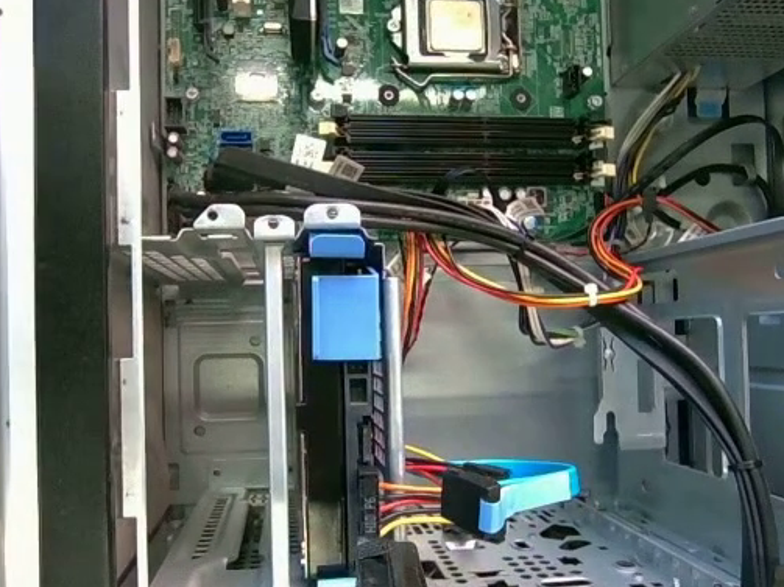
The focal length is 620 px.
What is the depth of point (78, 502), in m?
0.163
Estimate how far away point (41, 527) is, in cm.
16.2
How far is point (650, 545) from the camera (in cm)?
25.7
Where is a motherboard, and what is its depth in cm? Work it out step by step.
Pixel: (438, 63)
Edges: (164, 91), (603, 91)
Apparent size = 603 - 164 = 439 px
Physical size ~ 24.3 cm
Depth = focal length * physical size / apparent size = 620 * 24.3 / 439 = 34.3 cm
